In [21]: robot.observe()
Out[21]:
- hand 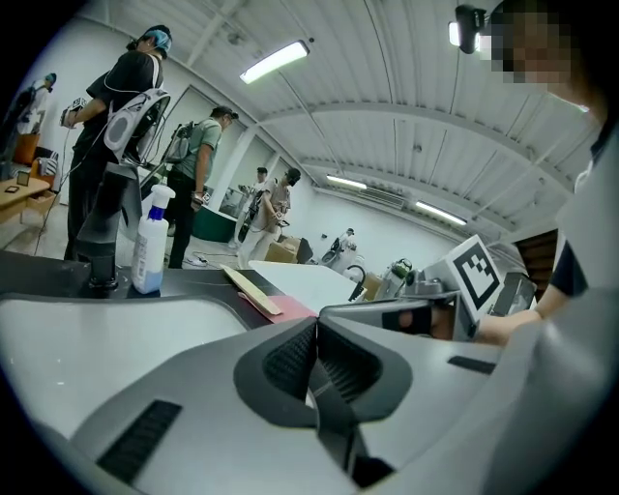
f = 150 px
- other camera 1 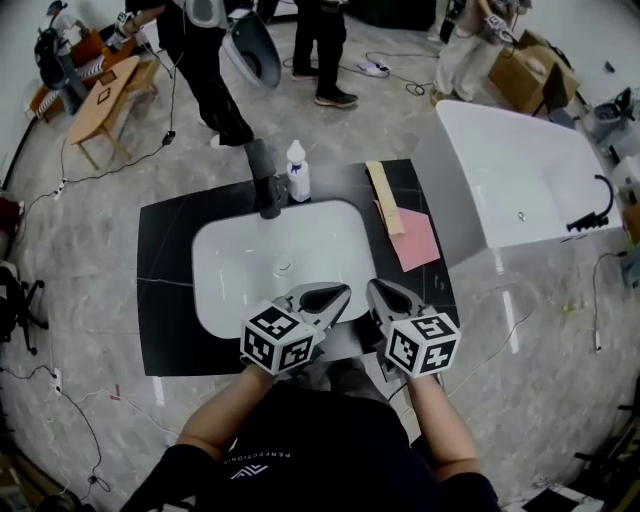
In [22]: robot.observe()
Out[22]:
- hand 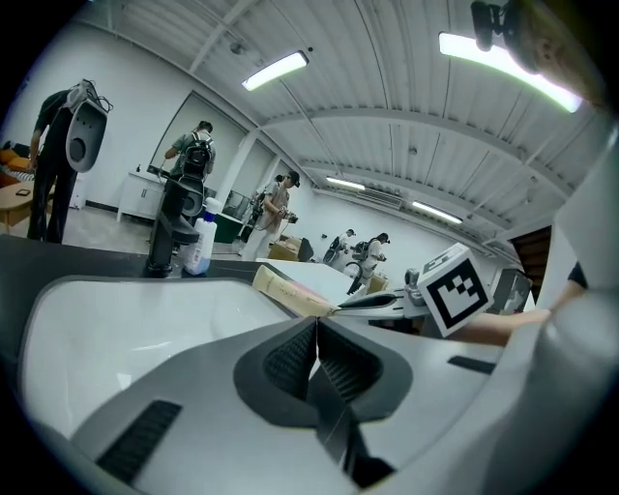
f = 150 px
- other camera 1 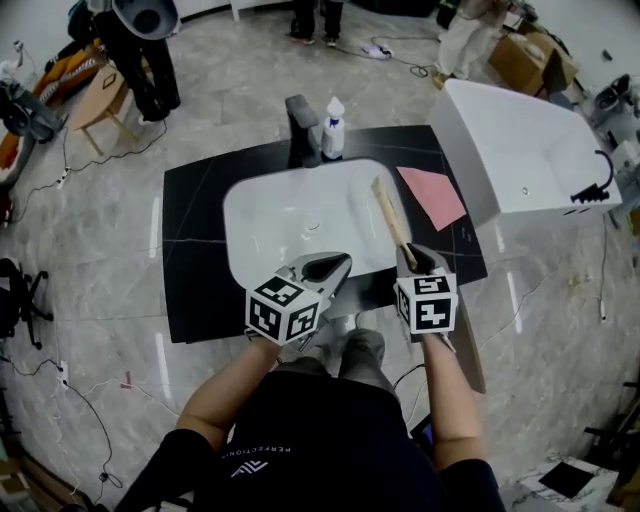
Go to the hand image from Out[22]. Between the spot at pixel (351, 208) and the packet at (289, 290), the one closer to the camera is the packet at (289, 290).
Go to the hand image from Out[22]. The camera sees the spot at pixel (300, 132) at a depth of 271 centimeters.
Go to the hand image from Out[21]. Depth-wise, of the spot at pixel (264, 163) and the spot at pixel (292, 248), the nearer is the spot at pixel (292, 248).
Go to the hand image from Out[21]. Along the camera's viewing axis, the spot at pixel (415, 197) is 302 centimeters out.
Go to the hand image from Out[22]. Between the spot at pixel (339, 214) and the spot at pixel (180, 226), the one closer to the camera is the spot at pixel (180, 226).
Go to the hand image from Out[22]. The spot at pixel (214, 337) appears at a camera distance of 17 centimeters.
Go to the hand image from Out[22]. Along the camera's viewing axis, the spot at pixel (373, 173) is 302 centimeters out.
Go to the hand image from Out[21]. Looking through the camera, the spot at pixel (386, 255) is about 379 centimeters away.
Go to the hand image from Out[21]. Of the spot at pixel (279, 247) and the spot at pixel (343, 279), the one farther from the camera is the spot at pixel (279, 247).
